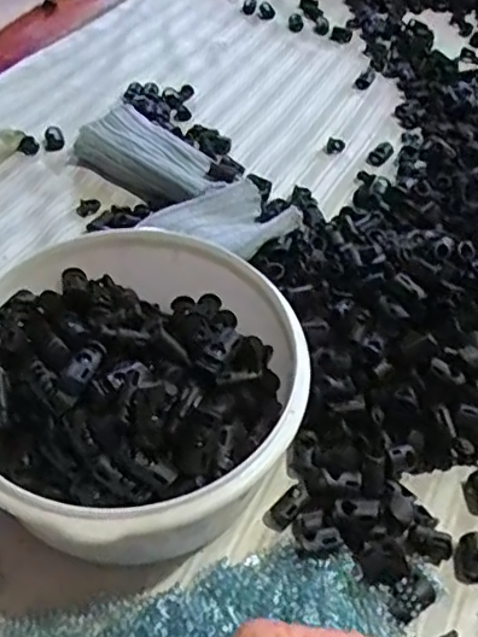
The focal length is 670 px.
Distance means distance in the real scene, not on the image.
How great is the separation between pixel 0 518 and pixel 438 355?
236 mm

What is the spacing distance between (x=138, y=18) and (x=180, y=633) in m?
0.607

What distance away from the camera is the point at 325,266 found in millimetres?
408

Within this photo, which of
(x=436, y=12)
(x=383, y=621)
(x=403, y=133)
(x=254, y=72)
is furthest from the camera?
(x=436, y=12)

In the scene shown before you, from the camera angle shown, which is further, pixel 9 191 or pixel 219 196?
pixel 9 191

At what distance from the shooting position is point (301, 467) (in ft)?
1.141

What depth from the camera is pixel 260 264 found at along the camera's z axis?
0.412 m

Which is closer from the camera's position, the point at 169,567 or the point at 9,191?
the point at 169,567

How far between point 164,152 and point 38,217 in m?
0.104

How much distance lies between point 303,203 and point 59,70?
0.972 feet

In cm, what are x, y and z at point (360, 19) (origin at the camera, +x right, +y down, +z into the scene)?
(12.5, -30.8, 69.1)

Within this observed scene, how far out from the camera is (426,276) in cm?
38.2

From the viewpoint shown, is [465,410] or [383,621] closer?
[383,621]

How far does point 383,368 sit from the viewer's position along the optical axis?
0.359m

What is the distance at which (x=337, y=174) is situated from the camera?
0.520 meters

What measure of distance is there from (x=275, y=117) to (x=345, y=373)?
296mm

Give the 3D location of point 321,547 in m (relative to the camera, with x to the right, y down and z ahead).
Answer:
(0.037, 0.104, 0.312)

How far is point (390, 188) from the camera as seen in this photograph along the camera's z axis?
48.9cm

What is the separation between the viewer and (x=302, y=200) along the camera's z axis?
483 millimetres

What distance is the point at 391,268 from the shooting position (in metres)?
0.394

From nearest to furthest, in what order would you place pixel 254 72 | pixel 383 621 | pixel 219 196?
1. pixel 383 621
2. pixel 219 196
3. pixel 254 72

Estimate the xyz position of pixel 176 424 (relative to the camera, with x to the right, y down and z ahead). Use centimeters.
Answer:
(-2.7, 4.5, 28.9)

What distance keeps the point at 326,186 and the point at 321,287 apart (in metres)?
0.142
